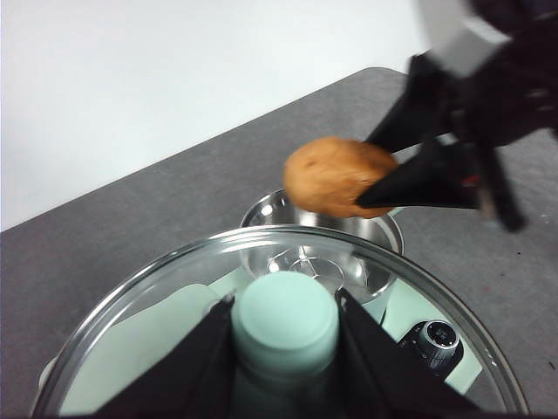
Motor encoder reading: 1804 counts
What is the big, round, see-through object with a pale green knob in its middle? A glass lid
From this vantage point, how far off is the potato near [336, 175] in inches? Reply in plain English. Estimated at 10.6 inches.
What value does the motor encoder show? The motor encoder shows 1804 counts.
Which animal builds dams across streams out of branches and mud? Beavers build dams out of branches and mud.
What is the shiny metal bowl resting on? A pale green surface
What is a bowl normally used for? It is used to hold or mix food.
